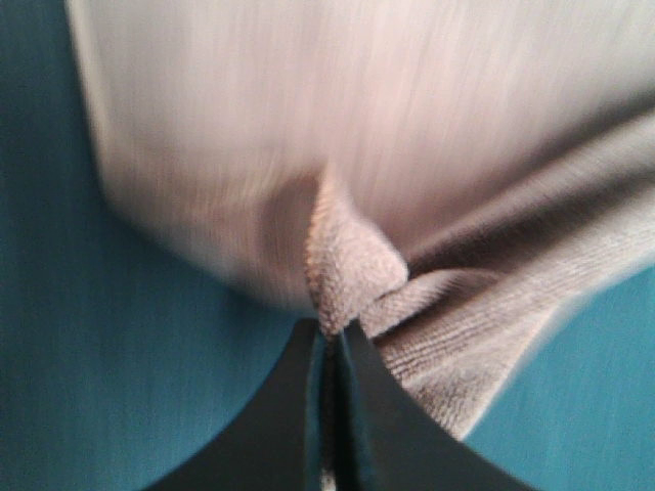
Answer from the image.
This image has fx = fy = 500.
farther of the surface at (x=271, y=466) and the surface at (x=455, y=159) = The surface at (x=455, y=159).
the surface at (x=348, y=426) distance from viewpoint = 8cm.
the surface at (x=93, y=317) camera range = 15cm.
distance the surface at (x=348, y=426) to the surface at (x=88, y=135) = 11cm.
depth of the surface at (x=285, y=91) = 17cm.
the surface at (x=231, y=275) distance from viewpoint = 16cm.
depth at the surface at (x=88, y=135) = 14cm.
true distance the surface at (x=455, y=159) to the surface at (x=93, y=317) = 15cm.
